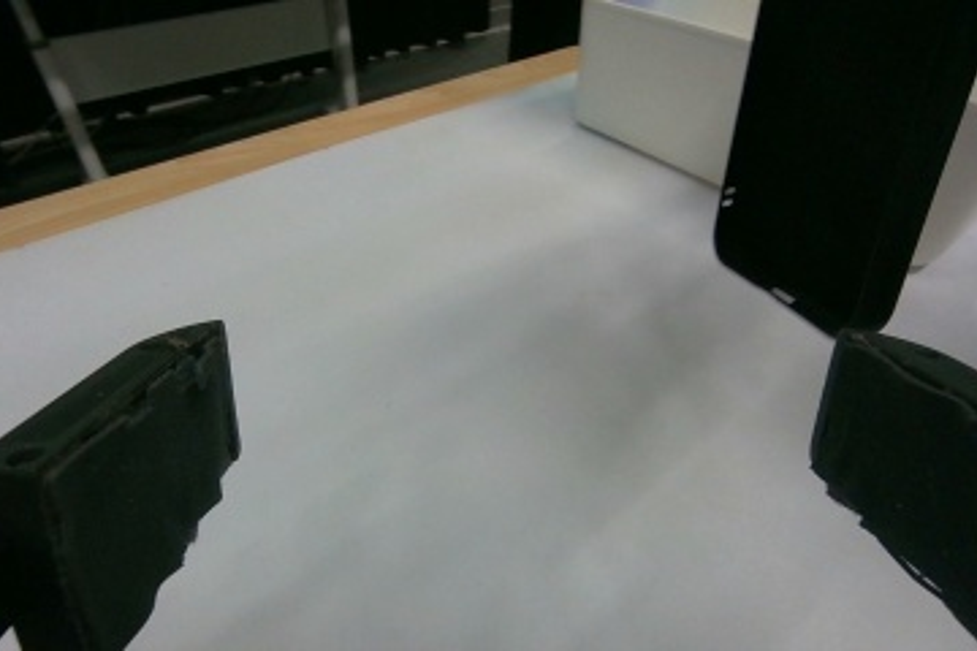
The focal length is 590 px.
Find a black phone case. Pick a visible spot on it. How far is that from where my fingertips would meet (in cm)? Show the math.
Where the fingertips would meet: pixel (522, 336), depth ≈ 11.2 cm
Black phone case: pixel (864, 66), depth ≈ 15.3 cm
Forward = object depth - fingertip depth = 15.3 - 11.2 = 4.1 cm
Right of the fingertips ≈ 9.4 cm
Down from the fingertips ≈ -7.0 cm
Total distance = √(forward² + right² + down²) = √(4.1² + 9.4² + (-7.0)²) = 12.4 cm
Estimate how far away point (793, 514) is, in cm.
21.6
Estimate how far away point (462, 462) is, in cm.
23.0
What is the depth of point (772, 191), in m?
0.186
